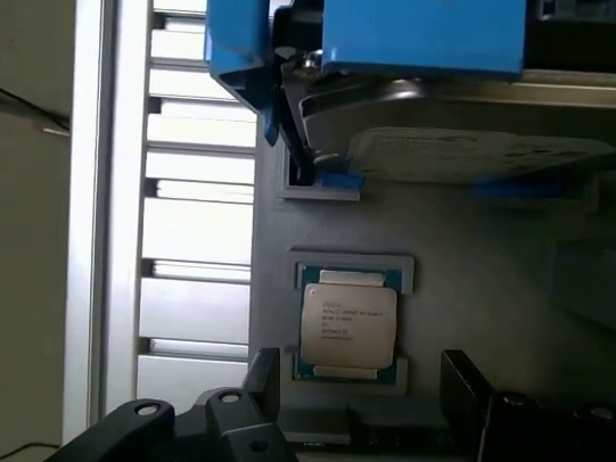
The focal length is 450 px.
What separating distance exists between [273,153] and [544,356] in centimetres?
16.1

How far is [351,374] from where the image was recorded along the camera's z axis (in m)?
0.200

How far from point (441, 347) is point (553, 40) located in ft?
0.571

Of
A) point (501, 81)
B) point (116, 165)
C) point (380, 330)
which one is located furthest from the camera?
point (116, 165)

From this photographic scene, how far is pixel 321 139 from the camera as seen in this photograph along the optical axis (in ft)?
0.347

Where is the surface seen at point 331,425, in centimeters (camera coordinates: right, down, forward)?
(1.1, 8.8, 20.1)

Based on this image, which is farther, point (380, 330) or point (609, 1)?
point (380, 330)

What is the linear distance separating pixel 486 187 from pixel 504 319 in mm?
64

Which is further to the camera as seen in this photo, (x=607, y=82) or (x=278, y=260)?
(x=278, y=260)

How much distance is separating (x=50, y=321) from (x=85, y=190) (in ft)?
3.380

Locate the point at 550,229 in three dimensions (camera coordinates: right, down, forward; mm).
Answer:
(114, -1, 205)

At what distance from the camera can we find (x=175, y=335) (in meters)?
0.222

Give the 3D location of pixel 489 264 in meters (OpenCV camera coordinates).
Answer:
(0.085, 0.016, 0.207)

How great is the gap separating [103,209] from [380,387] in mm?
157

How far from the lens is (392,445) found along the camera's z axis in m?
0.199

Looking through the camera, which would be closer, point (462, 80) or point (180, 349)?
point (462, 80)

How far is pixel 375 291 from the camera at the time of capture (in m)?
0.197

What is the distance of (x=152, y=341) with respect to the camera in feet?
0.740

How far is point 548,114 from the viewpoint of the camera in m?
0.070

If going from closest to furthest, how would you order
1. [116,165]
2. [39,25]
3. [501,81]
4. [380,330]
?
1. [501,81]
2. [380,330]
3. [116,165]
4. [39,25]

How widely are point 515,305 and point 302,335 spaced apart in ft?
0.333

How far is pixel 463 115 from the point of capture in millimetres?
74

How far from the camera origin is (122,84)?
217 mm
